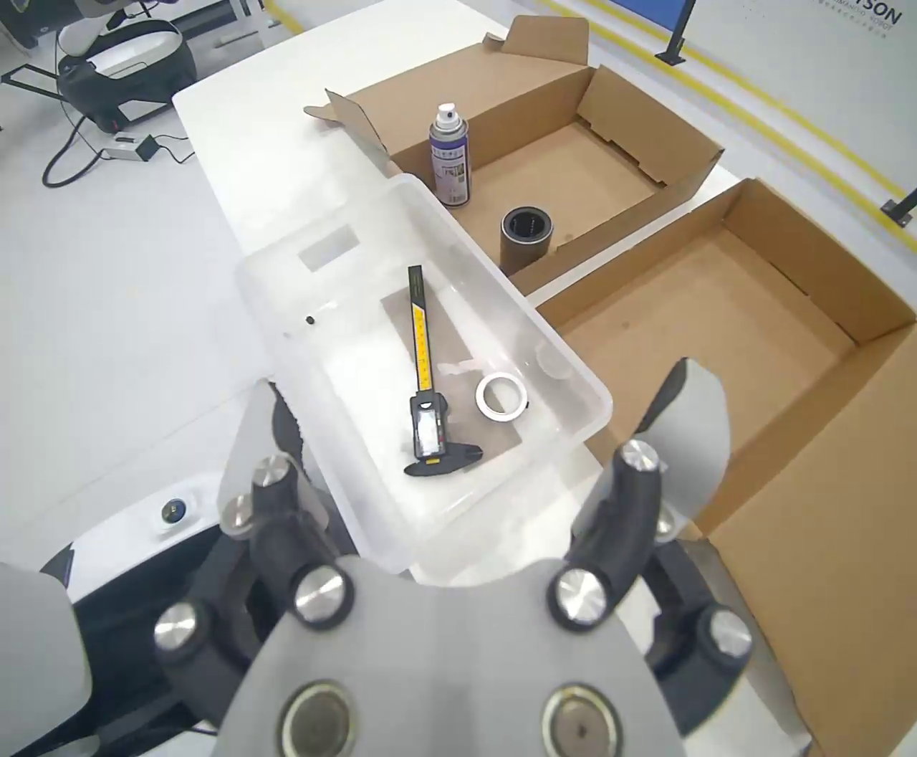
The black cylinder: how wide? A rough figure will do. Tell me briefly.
Just about 5 cm.
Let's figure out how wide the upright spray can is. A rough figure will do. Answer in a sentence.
That'd be about 4 cm.
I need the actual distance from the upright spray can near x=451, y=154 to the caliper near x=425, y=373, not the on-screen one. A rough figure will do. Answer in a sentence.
They're about 24 cm apart.
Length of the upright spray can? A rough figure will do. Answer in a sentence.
I make the upright spray can about 11 cm.
